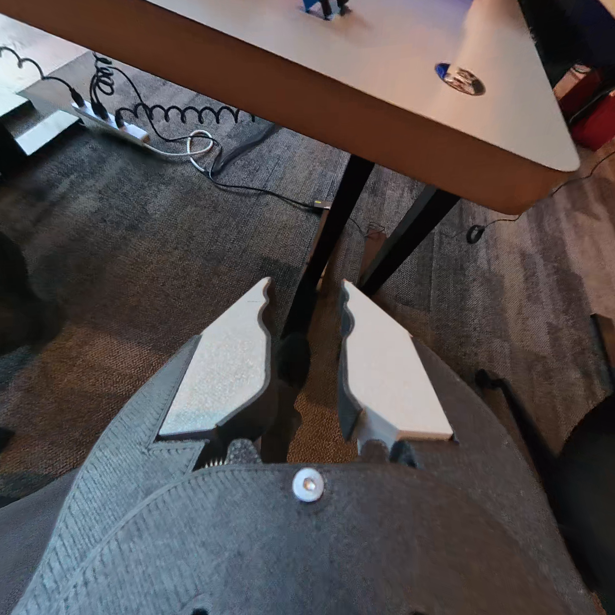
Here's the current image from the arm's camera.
Q: Give the depth of the point at (581, 197) relative to the camera. Roughly is fine.
A: The estimated depth of the point at (581, 197) from the camera is 1523 mm.
Q: What's the z-distance of the point at (373, 411) from the camera? Roughly is fine.
A: The scene depth at the point at (373, 411) is 68 mm.
Q: If I'm looking through this camera, how far away is the white power strip located at (110, 125)? Roughly is fine.
A: The white power strip located at (110, 125) lies at roughly 940 mm from the camera.
Q: closest to cam between the point at (296, 163) and the pale table located at (382, 126)?
A: Comparing the point at (296, 163) with the pale table located at (382, 126), the nearer to the camera is the pale table located at (382, 126).
Q: Measure the white power strip located at (110, 125) to the pale table located at (382, 126), straight line. Roughly is fine.
A: Taking depth into account, the white power strip located at (110, 125) and the pale table located at (382, 126) are 1240 mm apart.
Q: Checking: how far is the point at (284, 349) from my camera right now? Roughly is fine.
A: As far as I can tell, the point at (284, 349) is 772 mm from the camera.
Q: Tell me the depth offset from the point at (292, 263) to the point at (598, 300). Roughly is fine.
A: From the camera, the point at (598, 300) is more distant than the point at (292, 263) by 237 mm.
